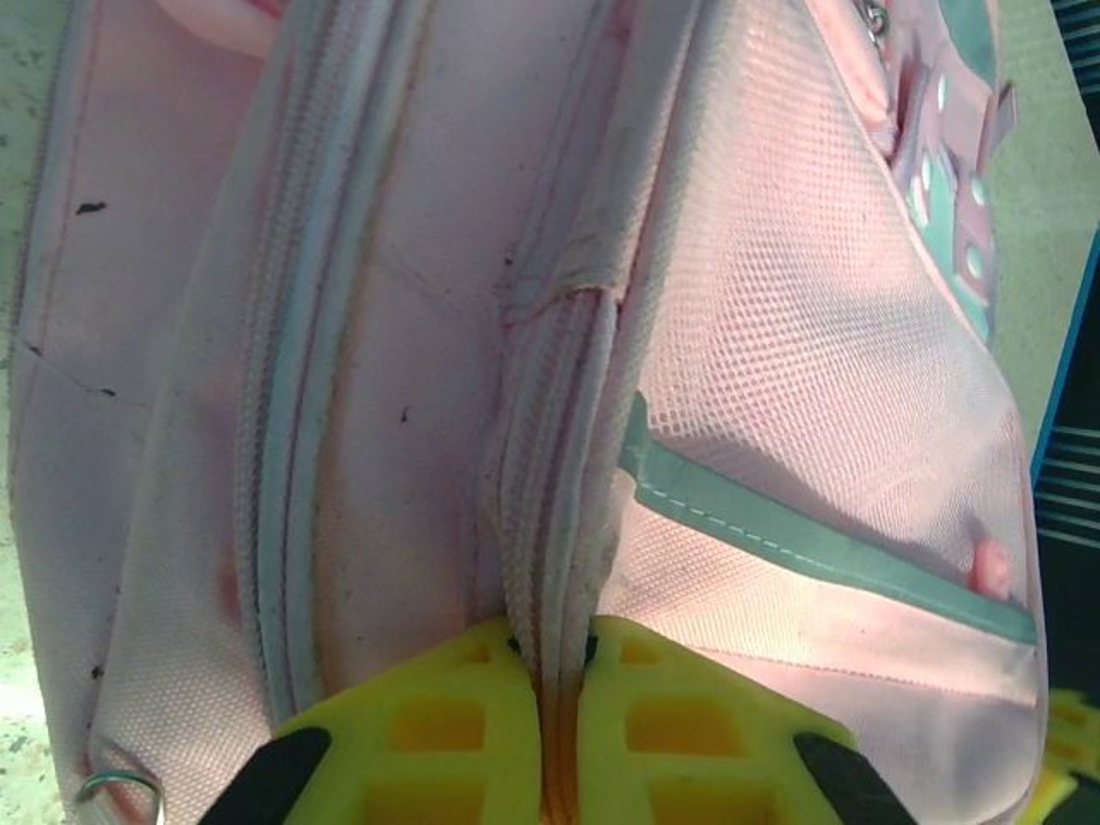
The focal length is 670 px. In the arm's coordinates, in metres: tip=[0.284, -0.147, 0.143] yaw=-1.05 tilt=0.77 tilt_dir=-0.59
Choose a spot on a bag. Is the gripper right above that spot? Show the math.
Bag: pixel (440, 318)
Where the gripper would land: (265, 476)
Gap right in the picture ≈ -0.005 m (measured parallel to the ground, though from here the point appears right of the landing spot)
Gap up in the picture ≈ 0.046 m
Picture right, in the arm's axes = (cos(yaw), sin(yaw)) = (cos(-1.05), sin(-1.05)) = (0.498, -0.867)
Picture up, in the arm's axes = (-sin(yaw), cos(yaw)) = (0.867, 0.498)
Move = gap right * picture right + gap up * picture up = -0.005 * (0.498, -0.867) + 0.046 * (0.867, 0.498) = (0.037, 0.027) m
New position = tip + move = (0.284, -0.147) + (0.037, 0.027) = (0.321, -0.120) m
Length of the move = sqrt(0.037^2 + 0.027^2) = 0.046 m
Lined up (within 0.02 m)? 0.046 >= 0.02, so no
